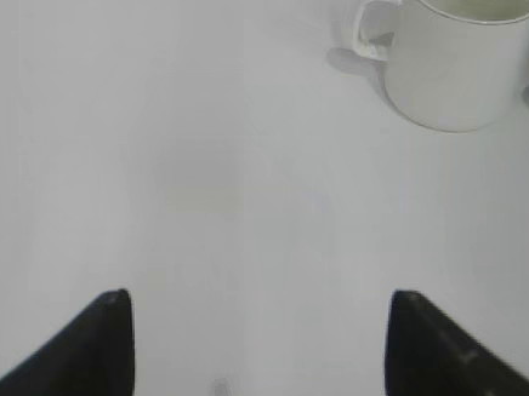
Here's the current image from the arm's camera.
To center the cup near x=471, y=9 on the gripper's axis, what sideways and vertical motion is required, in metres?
Right 0.156 metres, up 0.032 metres.

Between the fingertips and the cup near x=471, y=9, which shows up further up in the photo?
The cup near x=471, y=9.

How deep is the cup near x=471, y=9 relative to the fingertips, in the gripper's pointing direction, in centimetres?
Around 34.0 centimetres.

